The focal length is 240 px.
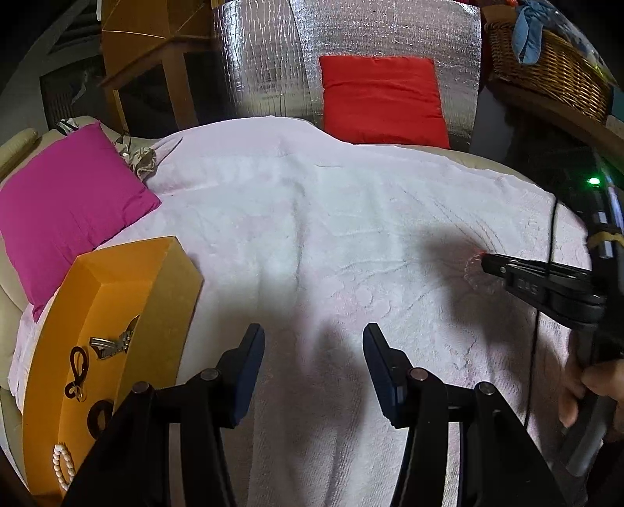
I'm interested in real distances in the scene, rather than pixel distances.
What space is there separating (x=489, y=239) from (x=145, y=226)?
52.7 centimetres

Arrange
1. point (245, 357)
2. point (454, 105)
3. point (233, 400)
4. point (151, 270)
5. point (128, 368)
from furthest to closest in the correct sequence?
point (454, 105)
point (151, 270)
point (128, 368)
point (245, 357)
point (233, 400)

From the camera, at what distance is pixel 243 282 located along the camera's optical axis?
0.763ft

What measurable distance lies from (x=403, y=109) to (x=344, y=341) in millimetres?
714

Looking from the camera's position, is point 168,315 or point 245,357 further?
point 168,315

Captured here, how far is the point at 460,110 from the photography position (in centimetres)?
64.2

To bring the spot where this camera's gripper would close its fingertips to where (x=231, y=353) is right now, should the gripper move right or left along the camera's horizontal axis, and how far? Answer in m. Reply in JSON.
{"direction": "left", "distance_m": 0.034}

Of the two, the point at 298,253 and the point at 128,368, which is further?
the point at 298,253

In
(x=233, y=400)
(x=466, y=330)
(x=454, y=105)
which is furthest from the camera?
(x=454, y=105)

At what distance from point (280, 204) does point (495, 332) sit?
0.991 feet

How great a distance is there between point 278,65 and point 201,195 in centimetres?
67.9

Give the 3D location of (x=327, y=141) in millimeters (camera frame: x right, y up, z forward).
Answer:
(35, 286, 487)

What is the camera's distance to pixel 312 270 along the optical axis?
9.09 inches

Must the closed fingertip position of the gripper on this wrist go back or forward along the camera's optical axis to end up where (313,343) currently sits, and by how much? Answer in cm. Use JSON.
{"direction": "forward", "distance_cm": 5.0}

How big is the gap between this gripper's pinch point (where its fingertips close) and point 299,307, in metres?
0.075

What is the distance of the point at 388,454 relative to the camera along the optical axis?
11.5 cm

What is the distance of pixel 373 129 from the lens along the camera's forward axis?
592mm

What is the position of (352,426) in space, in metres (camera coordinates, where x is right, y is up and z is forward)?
(0.027, -0.106, 0.133)

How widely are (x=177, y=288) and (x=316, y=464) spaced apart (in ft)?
0.579

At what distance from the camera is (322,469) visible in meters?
0.114

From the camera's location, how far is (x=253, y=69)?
0.667m

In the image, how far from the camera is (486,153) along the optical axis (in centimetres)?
74.0

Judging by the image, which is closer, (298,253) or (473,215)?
(298,253)

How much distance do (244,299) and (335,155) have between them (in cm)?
35.6

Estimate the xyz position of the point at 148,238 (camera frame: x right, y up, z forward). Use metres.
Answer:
(-0.259, 0.047, 0.313)

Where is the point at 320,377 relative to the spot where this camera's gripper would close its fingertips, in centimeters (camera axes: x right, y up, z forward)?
(0.7, -4.5, 3.1)

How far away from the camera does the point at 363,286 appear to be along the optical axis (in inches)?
8.32
